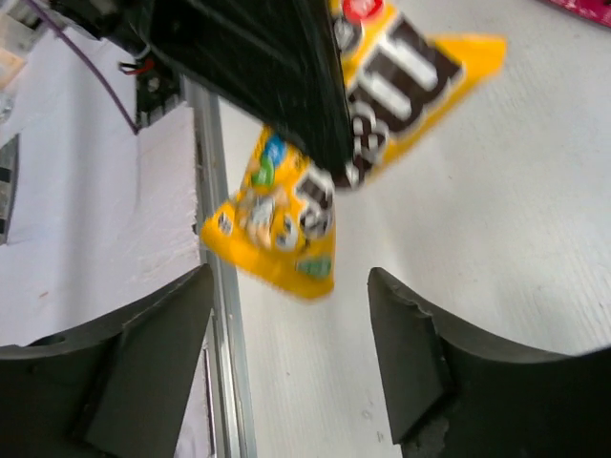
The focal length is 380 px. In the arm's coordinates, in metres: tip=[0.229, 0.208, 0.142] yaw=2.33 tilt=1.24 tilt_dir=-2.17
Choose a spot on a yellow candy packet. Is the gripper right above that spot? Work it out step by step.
Yellow candy packet: pixel (404, 78)
Going straight down, the gripper lands at: (290, 276)
Error right in the image ≈ 0.058 m
Error up in the image ≈ 0.052 m
Image right, in the arm's axes = (cos(yaw), sin(yaw)) = (cos(2.33), sin(2.33)) = (-0.688, 0.725)
Image up, in the arm's axes = (-sin(yaw), cos(yaw)) = (-0.725, -0.688)
Move = error right × image right + error up × image up = 0.058 × (-0.688, 0.725) + 0.052 × (-0.725, -0.688) = (-0.078, 0.006) m
Target = tip + move = (0.229, 0.208) + (-0.078, 0.006) = (0.151, 0.214) m
Length of the move = √((-0.078)² + 0.006²) = 0.078 m
Lined up (within 0.02 m)? 0.078 ≥ 0.02, so no
